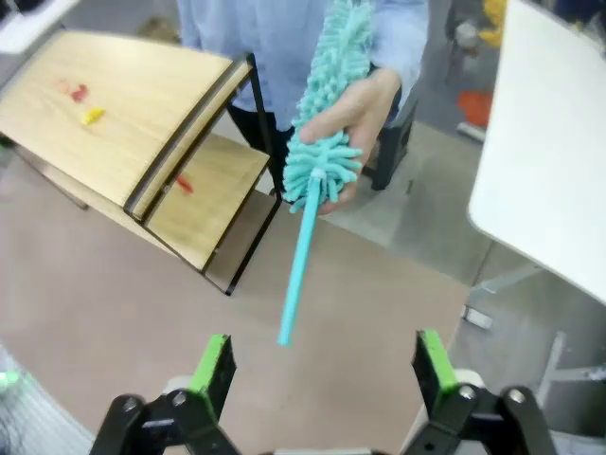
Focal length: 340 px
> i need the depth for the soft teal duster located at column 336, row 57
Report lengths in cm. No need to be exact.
Around 32cm.
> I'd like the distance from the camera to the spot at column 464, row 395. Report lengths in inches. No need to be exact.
Around 3in.
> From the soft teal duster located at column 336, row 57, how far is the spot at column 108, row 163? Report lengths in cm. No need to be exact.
Around 25cm.
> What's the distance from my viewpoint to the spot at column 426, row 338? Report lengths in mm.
Around 125mm.
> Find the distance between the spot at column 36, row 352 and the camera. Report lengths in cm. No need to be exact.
Around 55cm.
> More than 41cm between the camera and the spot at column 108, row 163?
No.
